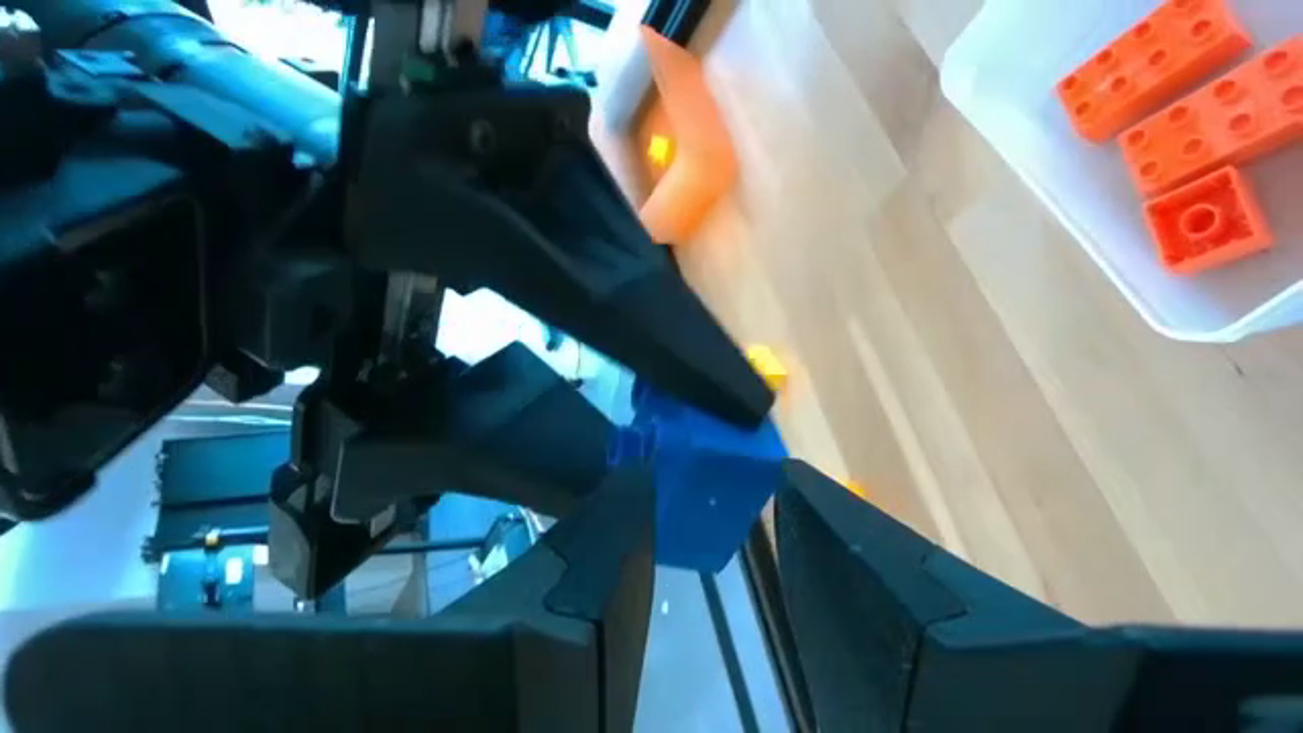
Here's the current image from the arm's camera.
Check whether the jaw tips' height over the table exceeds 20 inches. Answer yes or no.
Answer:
No.
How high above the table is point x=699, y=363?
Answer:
10.7 inches.
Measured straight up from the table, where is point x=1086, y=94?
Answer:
0.9 inches.
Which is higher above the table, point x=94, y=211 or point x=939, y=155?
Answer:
Point x=94, y=211.
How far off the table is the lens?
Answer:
13.5 inches.
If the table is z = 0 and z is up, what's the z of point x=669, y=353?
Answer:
10.9 inches.
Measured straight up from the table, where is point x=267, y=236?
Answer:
13.7 inches.
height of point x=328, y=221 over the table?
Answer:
13.2 inches.
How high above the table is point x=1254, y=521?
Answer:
0.0 inches.
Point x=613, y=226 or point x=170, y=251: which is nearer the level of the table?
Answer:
Point x=613, y=226.
